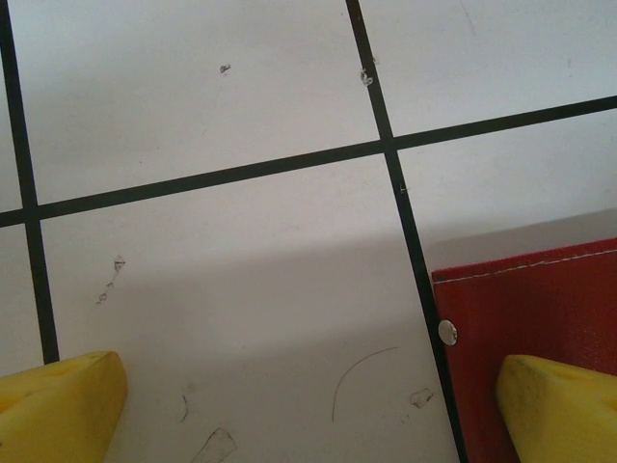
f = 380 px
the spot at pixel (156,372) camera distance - 0.10 m
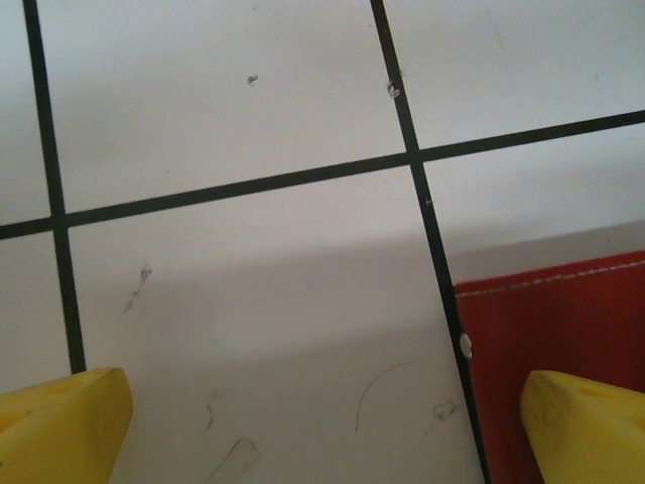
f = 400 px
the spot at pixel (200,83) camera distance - 0.11 m
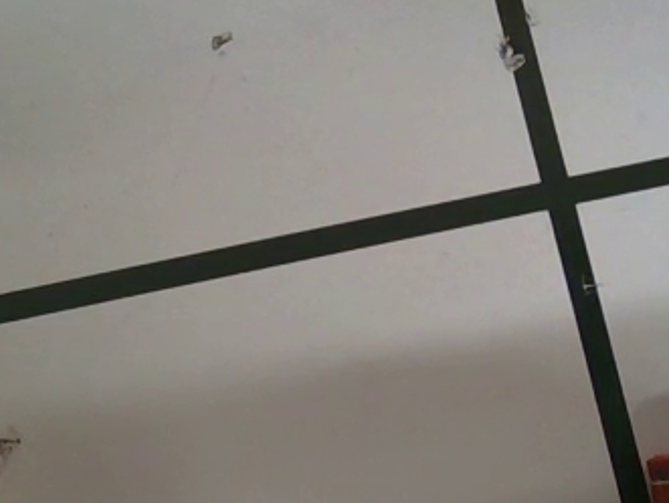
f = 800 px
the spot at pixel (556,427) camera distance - 0.10 m
